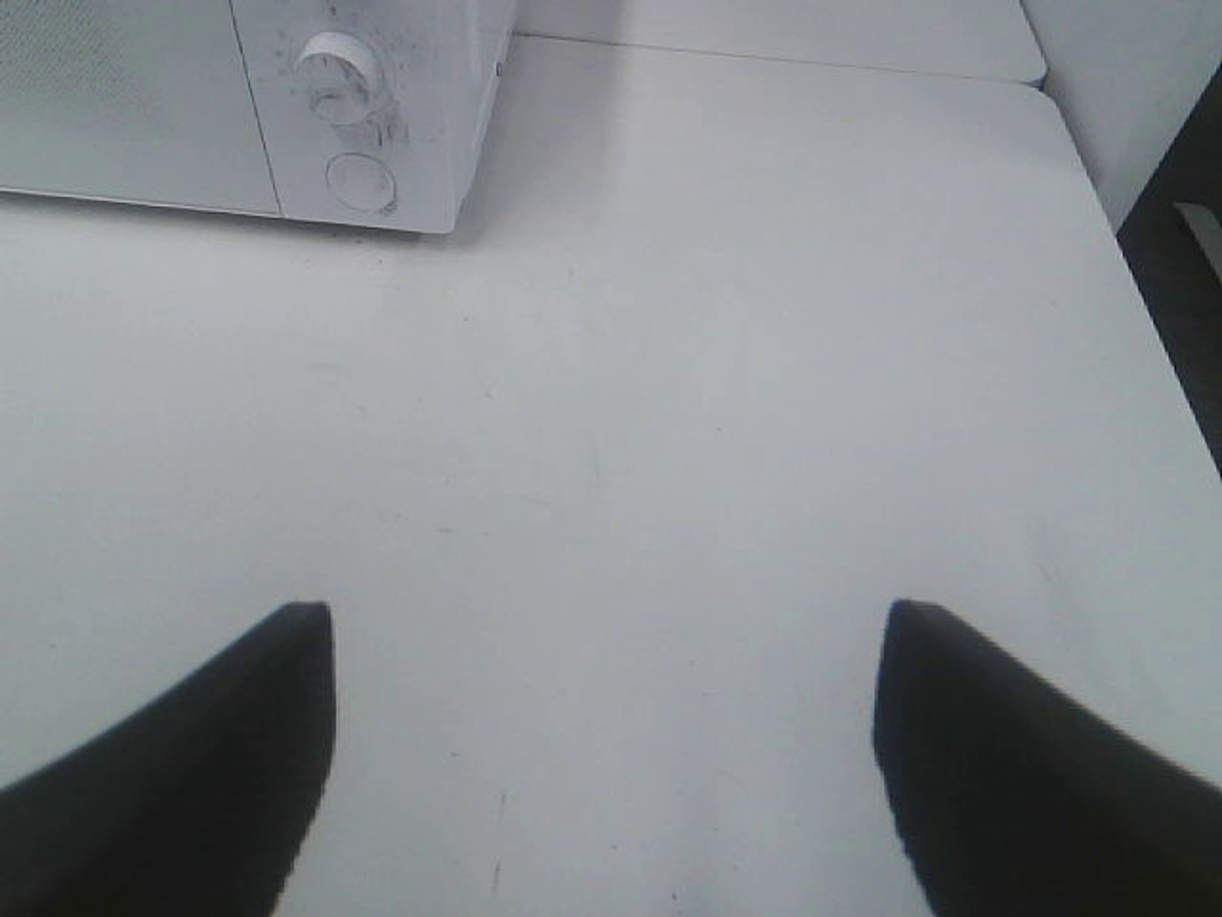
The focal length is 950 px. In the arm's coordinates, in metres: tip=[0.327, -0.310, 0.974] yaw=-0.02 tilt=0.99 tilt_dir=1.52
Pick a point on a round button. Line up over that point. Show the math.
Round button: pixel (363, 182)
Going straight down, the gripper lands: below the image
Gap right in the image ≈ -0.108 m
Gap up in the image ≈ 0.345 m
Image right, in the arm's axes = (cos(yaw), sin(yaw)) = (cos(-0.02), sin(-0.02)) = (1.000, -0.020)
Image up, in the arm's axes = (-sin(yaw), cos(yaw)) = (0.020, 1.000)
Move = gap right · image right + gap up · image up = -0.108 · (1.000, -0.020) + 0.345 · (0.020, 1.000) = (-0.101, 0.347) m
New position = tip + move = (0.327, -0.310) + (-0.101, 0.347) = (0.226, 0.037) m
Length of the move = √((-0.101)² + 0.347²) = 0.361 m
Lined up before the move (within 0.02 m)? 0.361 ≥ 0.02, so no
